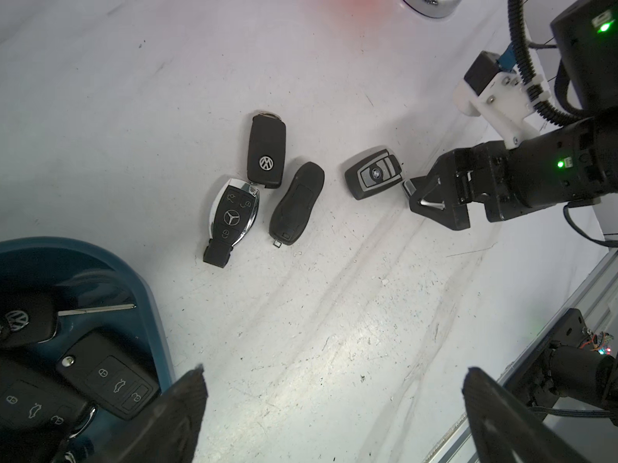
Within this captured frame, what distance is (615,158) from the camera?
0.494 ft

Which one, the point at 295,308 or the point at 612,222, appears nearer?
the point at 295,308

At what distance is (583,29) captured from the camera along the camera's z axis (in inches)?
5.25

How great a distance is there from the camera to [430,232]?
12.15 inches

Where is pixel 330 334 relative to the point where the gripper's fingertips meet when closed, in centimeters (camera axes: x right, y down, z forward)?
(1.5, 4.5, 16.2)

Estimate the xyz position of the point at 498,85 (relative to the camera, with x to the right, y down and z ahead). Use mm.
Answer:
(167, -121, 218)

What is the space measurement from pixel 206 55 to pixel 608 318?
0.695m

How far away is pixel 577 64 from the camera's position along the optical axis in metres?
0.142

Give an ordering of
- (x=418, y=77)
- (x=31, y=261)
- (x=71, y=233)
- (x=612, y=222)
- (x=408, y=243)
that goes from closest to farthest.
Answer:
1. (x=31, y=261)
2. (x=71, y=233)
3. (x=408, y=243)
4. (x=418, y=77)
5. (x=612, y=222)

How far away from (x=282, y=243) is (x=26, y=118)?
20.3 centimetres

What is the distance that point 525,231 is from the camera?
366 millimetres

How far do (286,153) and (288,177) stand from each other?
23mm

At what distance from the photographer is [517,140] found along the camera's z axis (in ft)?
0.705

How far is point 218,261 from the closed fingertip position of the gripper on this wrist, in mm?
154

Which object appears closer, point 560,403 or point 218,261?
point 218,261

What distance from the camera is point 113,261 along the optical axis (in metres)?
0.157

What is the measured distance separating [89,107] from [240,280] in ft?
0.563

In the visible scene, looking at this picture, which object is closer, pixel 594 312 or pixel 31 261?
pixel 31 261

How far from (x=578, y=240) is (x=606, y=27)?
430mm

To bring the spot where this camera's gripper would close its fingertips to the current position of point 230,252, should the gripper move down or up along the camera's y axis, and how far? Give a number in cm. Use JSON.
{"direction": "up", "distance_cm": 3.4}

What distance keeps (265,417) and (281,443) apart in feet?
0.088

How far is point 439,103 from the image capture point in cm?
33.6

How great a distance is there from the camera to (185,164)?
0.233 m

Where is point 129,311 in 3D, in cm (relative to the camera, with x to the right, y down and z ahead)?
(-13.3, 5.6, 20.5)

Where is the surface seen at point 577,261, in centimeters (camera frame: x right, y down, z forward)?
(45.0, 4.7, 40.0)

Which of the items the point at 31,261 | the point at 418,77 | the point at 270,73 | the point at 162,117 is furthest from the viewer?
the point at 418,77

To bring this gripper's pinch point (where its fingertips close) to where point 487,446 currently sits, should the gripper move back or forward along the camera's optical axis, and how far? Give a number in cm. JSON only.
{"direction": "back", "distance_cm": 1.9}
